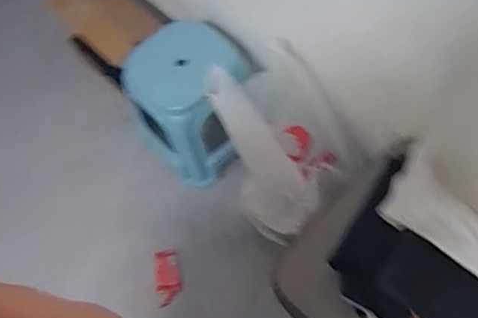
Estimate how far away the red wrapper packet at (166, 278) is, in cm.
136.1
